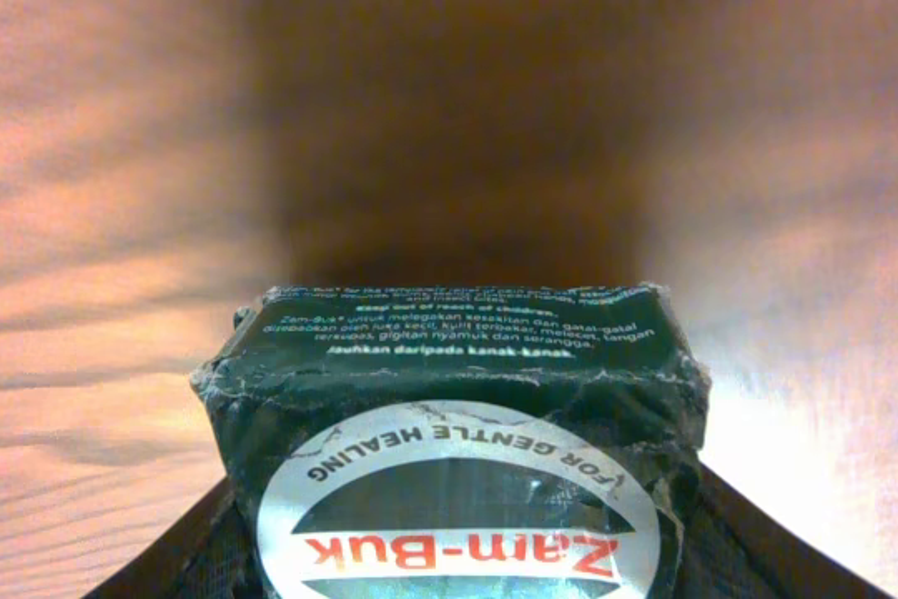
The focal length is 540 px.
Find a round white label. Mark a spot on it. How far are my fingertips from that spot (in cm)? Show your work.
Where the fingertips would meet: pixel (443, 495), depth ≈ 9.5 cm
Round white label: pixel (394, 450), depth ≈ 6.3 cm
Forward = object depth - fingertip depth = 6.3 - 9.5 = -3.2 cm
Right of the fingertips ≈ -0.6 cm
Down from the fingertips ≈ -1.7 cm
Straight-line distance = √(forward² + right² + down²) = √((-3.2)² + (-0.6)² + (-1.7)²) = 3.7 cm
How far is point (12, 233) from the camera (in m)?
0.110
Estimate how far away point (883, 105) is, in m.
0.084
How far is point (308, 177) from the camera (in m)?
0.098
